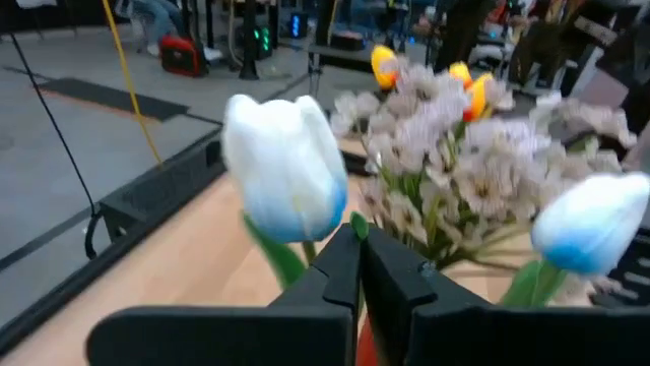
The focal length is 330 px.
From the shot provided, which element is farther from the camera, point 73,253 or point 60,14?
point 60,14

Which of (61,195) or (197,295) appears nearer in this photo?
(197,295)

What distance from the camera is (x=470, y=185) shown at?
0.18m

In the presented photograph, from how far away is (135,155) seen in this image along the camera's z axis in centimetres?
260.8

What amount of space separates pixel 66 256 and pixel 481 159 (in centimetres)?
209.8

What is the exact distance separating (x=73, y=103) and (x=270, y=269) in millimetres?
3853

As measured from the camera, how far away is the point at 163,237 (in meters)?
0.54

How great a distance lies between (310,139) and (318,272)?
0.05 metres

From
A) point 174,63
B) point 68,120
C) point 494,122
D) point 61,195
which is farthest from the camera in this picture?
point 174,63

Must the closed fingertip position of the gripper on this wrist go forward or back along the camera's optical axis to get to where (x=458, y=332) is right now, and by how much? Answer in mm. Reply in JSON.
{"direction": "back", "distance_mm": 68}

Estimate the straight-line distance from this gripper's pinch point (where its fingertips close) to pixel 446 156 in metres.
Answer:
0.09

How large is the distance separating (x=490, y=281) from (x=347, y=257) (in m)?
0.56

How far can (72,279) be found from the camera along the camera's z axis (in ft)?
1.44

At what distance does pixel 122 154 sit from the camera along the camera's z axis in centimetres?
259.6

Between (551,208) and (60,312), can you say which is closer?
(551,208)

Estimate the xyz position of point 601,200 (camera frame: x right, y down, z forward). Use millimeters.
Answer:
(110, 6, 131)

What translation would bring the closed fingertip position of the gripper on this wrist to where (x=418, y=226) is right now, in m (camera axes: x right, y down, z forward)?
(0.047, 0.006, 0.098)

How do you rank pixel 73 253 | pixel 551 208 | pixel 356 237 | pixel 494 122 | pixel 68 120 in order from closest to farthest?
1. pixel 356 237
2. pixel 551 208
3. pixel 494 122
4. pixel 73 253
5. pixel 68 120

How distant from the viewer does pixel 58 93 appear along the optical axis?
3424mm

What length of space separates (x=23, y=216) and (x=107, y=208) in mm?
1318

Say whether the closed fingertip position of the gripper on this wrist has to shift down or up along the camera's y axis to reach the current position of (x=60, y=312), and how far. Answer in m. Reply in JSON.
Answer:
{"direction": "down", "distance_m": 0.140}

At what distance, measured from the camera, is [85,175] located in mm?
2295

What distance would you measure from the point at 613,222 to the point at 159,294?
0.49m

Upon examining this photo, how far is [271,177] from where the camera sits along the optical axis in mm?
103

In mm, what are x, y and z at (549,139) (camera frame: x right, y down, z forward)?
(116, -24, 171)

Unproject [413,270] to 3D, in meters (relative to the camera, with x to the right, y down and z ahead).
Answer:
(0.019, 0.018, 0.072)

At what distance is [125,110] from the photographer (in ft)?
10.81
